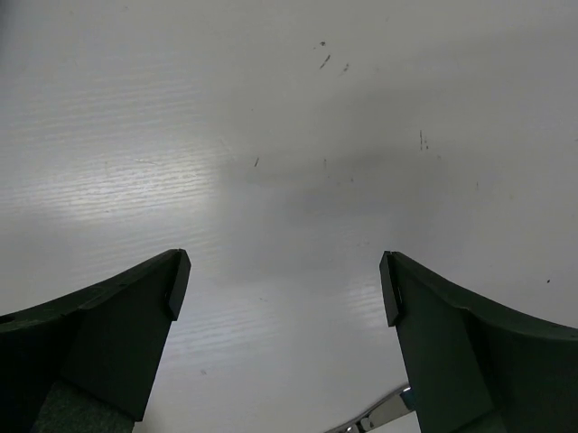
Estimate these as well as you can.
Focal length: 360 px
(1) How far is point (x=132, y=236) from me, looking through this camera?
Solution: About 9.4 inches.
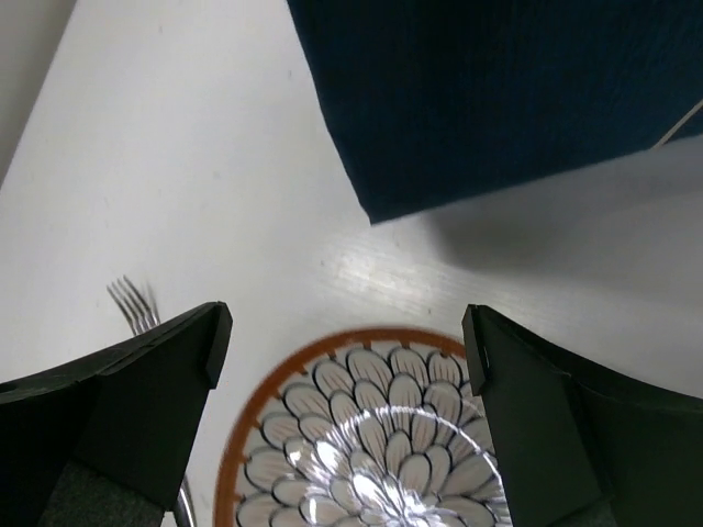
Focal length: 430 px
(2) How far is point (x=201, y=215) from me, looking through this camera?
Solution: About 13.2 inches.
